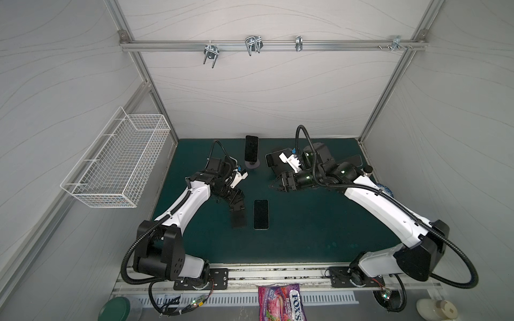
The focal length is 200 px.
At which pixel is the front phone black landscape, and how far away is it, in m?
(262, 217), 0.900 m
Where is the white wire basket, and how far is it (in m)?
(117, 169), 0.699 m
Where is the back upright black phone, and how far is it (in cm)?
(251, 146), 105.5 cm
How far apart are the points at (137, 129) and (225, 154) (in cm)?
39.2
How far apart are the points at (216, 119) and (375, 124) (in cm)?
94.2
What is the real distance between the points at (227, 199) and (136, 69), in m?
0.723
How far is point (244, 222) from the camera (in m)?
0.901
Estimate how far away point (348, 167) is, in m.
0.548
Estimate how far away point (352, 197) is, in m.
0.509
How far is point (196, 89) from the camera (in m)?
1.004
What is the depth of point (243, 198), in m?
0.827
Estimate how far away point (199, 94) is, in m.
1.030
